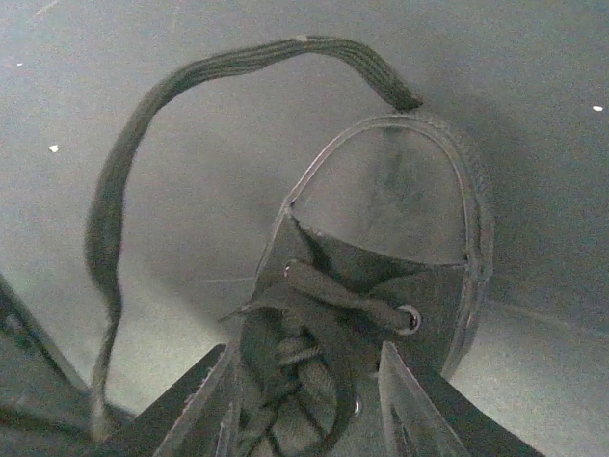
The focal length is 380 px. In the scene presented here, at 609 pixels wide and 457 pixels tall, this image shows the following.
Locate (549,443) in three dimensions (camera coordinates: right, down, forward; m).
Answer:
(0.091, 0.080, 0.139)

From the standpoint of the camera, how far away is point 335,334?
0.12 metres

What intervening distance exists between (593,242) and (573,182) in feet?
0.07

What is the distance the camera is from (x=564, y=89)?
0.14 meters

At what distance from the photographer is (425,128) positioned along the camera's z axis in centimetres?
12.6

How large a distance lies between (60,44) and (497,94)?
0.993 feet

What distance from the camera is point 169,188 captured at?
22.4 cm

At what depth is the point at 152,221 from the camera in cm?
22.7

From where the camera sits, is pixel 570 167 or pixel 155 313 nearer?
pixel 570 167

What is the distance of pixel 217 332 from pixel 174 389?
136mm

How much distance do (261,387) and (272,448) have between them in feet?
0.06

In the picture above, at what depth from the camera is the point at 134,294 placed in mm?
230

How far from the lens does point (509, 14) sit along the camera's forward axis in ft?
0.50

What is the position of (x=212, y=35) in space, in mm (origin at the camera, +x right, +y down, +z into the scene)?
(-53, -112, 217)

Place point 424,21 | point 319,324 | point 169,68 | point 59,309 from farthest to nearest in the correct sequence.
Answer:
point 59,309, point 169,68, point 424,21, point 319,324

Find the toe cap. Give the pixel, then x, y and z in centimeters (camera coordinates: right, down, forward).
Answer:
[390,201], at (2.9, -0.9, 12.6)

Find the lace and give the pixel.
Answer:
(189, 79)

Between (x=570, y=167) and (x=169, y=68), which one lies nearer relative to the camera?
(x=570, y=167)

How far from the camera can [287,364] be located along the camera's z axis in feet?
0.41
